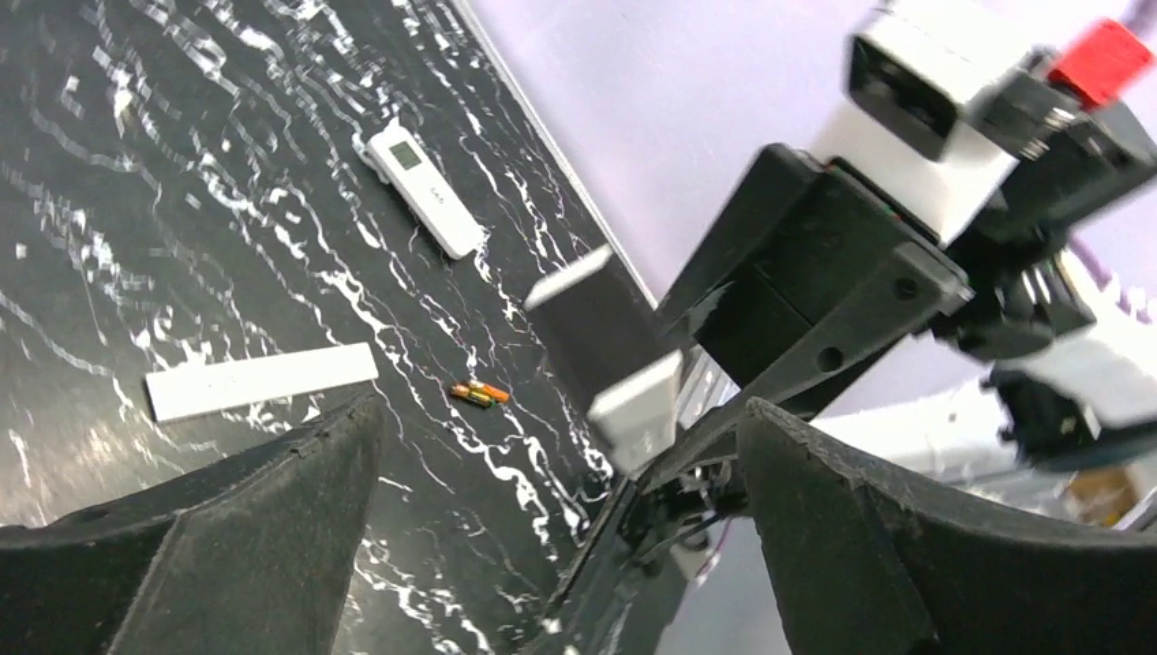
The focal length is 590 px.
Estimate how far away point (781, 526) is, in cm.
11.8
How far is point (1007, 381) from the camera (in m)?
0.48
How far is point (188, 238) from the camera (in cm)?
39.0
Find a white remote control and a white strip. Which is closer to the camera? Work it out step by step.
White remote control: pixel (396, 157), depth ≈ 53.3 cm
White strip: pixel (194, 389), depth ≈ 35.6 cm
Depths: 35.6 < 53.3
Closer to the camera: white strip
